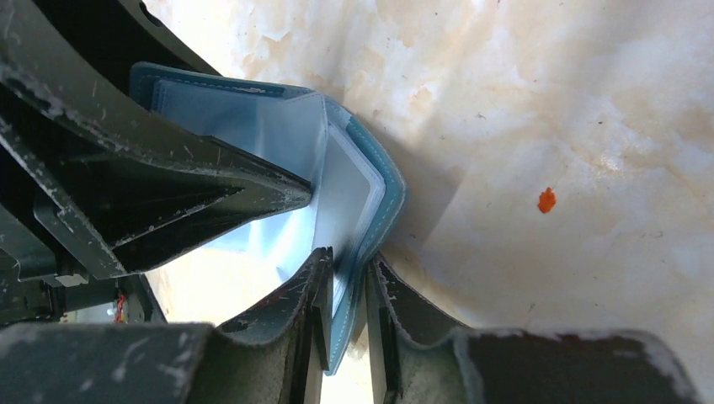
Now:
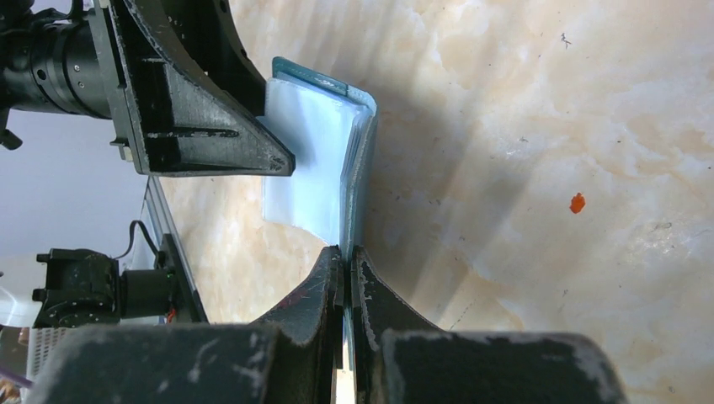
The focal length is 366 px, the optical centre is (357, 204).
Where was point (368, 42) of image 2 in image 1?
out of view
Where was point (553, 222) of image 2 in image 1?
[518, 223]
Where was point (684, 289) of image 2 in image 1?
[675, 313]
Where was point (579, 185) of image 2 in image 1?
[549, 178]
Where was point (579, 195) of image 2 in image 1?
[549, 191]
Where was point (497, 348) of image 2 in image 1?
on the gripper
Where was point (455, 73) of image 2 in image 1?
[394, 25]
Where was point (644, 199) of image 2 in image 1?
[630, 200]
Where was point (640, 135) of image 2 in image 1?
[628, 115]
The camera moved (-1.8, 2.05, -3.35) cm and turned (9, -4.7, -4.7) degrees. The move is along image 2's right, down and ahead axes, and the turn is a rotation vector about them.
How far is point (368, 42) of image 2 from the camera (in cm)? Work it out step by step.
Match in image 1: out of view, so can't triangulate
Estimated depth: about 23.2 cm
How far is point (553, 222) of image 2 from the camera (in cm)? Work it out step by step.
Match in image 1: (518, 223)
Lens distortion: small
Without the rotation = (518, 223) rotated by (-9, 4.7, 4.7) degrees = (555, 299)
Disparity in y = 299 - 222 = 77 px
Pixels from centre = 299 - 204 = 95 px
Depth = (focal length * move down - pixels from centre * move ahead) / disparity = (366 * 2.05 - 95 * (-3.35)) / 77 = (750.3 - (-318.25)) / 77 = 1068.55 / 77 = 13.9 cm
